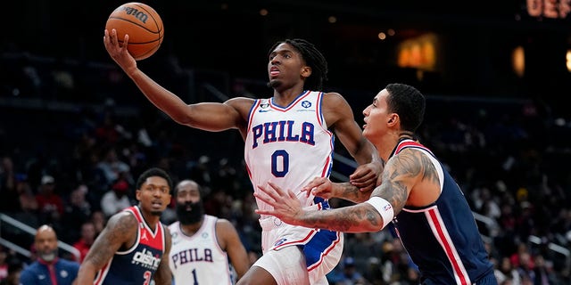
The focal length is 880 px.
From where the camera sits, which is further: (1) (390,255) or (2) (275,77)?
(1) (390,255)

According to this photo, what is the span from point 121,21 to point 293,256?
1.92 meters

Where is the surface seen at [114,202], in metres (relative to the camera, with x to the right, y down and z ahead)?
(-2.53, 0.89, 13.09)

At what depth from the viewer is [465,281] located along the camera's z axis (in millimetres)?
4719

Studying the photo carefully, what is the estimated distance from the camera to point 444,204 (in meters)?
4.75

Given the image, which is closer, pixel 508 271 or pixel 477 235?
pixel 477 235

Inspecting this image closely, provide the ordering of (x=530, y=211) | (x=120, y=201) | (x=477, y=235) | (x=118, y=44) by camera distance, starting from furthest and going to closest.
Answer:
1. (x=530, y=211)
2. (x=120, y=201)
3. (x=118, y=44)
4. (x=477, y=235)

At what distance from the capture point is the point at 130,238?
7715 mm

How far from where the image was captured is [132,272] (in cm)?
772

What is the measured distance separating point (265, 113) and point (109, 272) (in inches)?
91.6

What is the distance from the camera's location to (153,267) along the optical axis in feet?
25.9

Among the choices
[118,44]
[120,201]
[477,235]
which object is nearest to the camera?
[477,235]

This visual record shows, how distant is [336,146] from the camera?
738 inches

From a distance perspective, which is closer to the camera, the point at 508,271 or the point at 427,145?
the point at 508,271

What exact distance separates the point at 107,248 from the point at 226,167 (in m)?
8.98

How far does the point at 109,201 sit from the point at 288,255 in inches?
308

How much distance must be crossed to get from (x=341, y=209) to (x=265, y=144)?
1800 mm

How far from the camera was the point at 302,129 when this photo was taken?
20.3 feet

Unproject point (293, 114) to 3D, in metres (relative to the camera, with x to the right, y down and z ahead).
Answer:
(0.06, -0.20, 6.28)

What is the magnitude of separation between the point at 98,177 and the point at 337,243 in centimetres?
888

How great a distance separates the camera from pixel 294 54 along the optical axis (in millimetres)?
6516

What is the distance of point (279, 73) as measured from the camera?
6.43m

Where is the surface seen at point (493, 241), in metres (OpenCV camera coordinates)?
(4.06, 1.94, 17.22)
